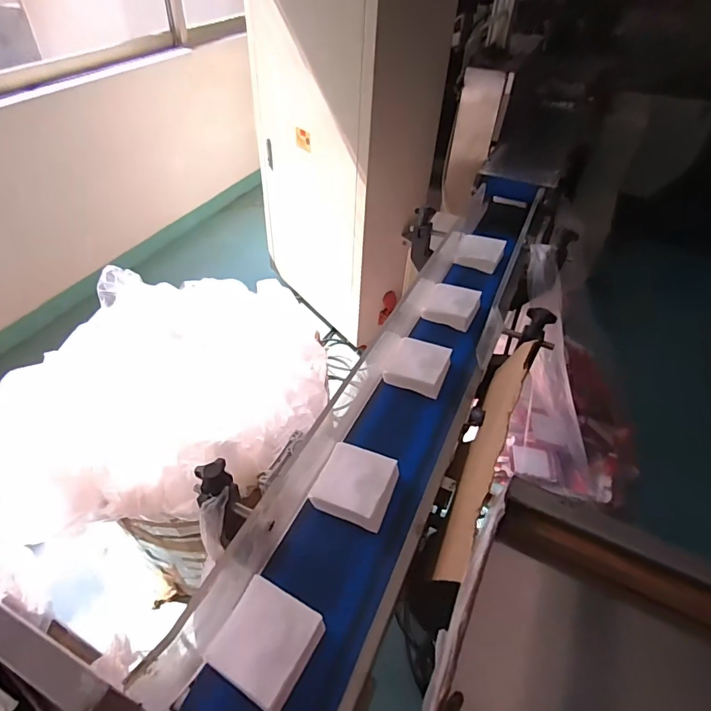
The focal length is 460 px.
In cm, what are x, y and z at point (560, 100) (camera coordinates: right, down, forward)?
(86.4, -108.0, 199.9)

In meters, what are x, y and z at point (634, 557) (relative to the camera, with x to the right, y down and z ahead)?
(0.310, 0.225, 0.531)

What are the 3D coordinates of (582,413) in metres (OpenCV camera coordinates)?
(0.841, 0.218, 1.759)

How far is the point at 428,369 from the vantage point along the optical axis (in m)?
0.786

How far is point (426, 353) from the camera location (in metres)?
0.812

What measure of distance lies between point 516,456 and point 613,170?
1321 mm

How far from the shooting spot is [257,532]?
517 millimetres

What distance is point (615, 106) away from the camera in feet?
6.141

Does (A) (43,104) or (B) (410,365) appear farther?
(A) (43,104)

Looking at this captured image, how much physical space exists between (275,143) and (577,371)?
1.503 metres

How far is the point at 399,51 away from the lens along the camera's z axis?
1.281 meters

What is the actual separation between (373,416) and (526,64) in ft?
6.420

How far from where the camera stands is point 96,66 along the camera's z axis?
219.9 centimetres

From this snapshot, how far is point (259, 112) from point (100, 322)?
4.096 feet

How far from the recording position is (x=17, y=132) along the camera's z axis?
6.694 ft

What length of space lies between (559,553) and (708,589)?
0.469 ft

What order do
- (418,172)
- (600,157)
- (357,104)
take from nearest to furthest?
1. (357,104)
2. (418,172)
3. (600,157)

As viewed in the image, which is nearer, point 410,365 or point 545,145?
point 410,365

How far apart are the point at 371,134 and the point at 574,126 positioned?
3.680 feet

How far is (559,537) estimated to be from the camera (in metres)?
0.553

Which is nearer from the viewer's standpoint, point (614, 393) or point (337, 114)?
point (337, 114)

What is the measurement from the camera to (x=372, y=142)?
4.638 ft

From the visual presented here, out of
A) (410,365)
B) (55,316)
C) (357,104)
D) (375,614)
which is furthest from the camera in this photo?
(55,316)
